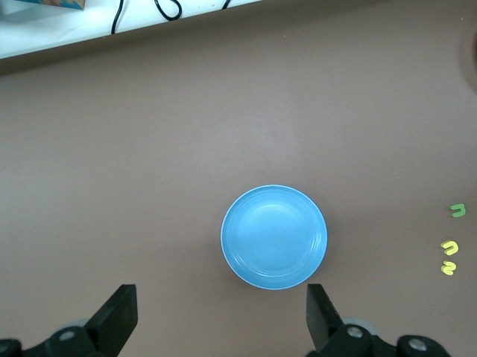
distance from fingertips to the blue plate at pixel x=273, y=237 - 0.401 m
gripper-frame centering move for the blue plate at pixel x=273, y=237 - right by 0.073 m and down by 0.079 m
